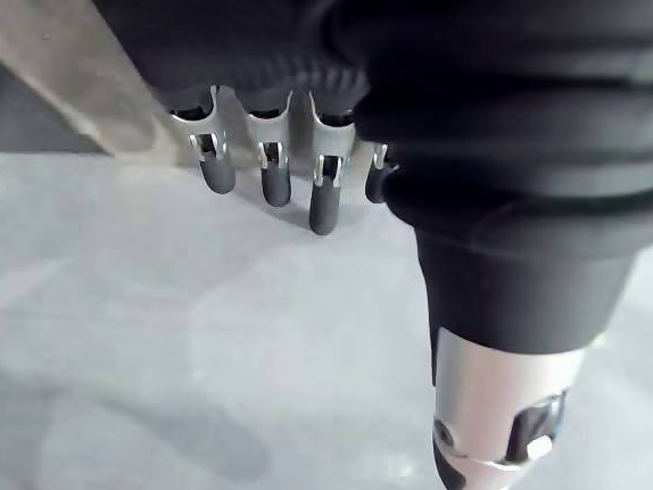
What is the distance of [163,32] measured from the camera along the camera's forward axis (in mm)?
71

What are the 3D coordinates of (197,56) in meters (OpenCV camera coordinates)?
(-0.027, -0.040, 0.075)

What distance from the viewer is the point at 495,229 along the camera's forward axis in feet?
0.15

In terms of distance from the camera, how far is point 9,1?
4.24 inches

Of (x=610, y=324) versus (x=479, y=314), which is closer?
(x=479, y=314)

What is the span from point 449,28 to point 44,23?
13.6 centimetres

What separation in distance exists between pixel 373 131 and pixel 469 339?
0.131 feet

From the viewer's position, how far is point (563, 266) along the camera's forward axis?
4.7cm

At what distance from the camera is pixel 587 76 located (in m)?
0.04

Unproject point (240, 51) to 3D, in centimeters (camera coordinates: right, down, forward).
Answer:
(-1.7, -3.8, 6.9)

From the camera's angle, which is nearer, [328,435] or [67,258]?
[328,435]

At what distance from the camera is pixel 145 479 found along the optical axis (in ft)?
0.48

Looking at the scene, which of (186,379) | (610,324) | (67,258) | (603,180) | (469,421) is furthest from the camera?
(67,258)

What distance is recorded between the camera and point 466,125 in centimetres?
4.6

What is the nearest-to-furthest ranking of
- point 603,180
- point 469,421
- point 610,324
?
1. point 603,180
2. point 469,421
3. point 610,324

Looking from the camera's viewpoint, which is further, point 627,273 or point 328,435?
point 328,435

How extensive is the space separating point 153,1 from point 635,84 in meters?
0.08

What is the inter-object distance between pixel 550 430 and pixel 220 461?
0.13 m

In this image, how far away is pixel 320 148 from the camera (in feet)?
0.45

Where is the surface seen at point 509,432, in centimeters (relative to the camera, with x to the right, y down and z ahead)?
(3.3, 3.4, 6.0)

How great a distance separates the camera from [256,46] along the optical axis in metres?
0.07
